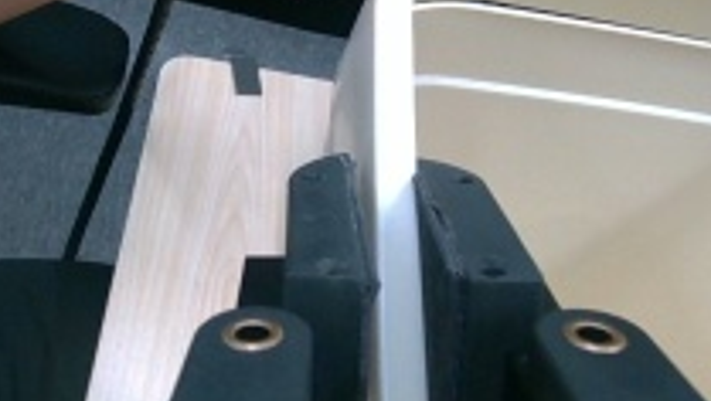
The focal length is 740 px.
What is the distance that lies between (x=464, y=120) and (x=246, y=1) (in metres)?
1.243

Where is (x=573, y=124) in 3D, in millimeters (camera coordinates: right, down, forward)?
(60, -21, 206)

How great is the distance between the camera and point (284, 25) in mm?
1432

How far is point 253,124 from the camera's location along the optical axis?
0.553 meters

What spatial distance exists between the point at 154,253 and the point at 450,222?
397 mm

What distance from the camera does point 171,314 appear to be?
0.435 m

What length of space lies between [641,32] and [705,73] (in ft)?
0.085

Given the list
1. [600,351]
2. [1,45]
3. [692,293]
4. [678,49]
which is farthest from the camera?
[1,45]

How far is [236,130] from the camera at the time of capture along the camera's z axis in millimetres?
543

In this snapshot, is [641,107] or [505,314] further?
[641,107]

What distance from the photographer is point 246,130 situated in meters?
0.546

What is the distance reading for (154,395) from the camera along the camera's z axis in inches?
15.81

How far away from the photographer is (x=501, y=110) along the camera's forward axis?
7.88 inches

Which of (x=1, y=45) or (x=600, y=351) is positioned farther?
(x=1, y=45)

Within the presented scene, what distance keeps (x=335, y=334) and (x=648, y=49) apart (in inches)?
5.80

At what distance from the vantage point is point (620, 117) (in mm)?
206

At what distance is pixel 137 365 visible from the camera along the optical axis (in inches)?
16.10

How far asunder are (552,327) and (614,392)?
0.010 metres

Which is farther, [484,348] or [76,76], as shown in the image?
[76,76]

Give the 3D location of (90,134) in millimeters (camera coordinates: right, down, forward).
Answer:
(-473, -119, 1288)

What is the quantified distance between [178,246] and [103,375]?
98 millimetres

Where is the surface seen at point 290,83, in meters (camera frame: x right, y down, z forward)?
(-0.053, -0.095, 0.594)

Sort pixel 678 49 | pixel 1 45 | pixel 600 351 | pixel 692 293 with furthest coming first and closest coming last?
pixel 1 45
pixel 692 293
pixel 678 49
pixel 600 351
